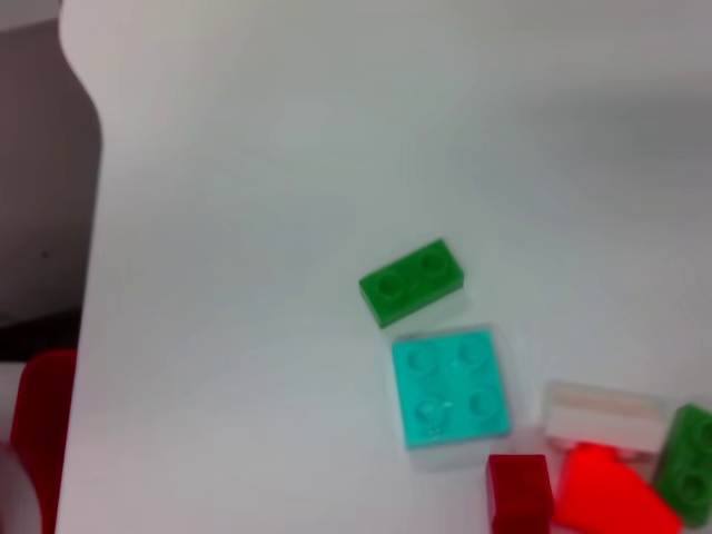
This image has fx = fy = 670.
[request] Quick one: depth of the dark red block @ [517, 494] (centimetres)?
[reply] I'd estimate 18.0 centimetres.
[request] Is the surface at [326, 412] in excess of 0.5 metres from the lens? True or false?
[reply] False.
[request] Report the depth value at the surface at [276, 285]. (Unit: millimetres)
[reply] The surface at [276, 285] sits about 229 millimetres away.
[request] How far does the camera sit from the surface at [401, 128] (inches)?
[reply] Roughly 9.8 inches.
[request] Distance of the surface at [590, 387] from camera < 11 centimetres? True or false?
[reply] False.
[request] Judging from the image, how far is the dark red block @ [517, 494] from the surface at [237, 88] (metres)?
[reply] 0.177 metres
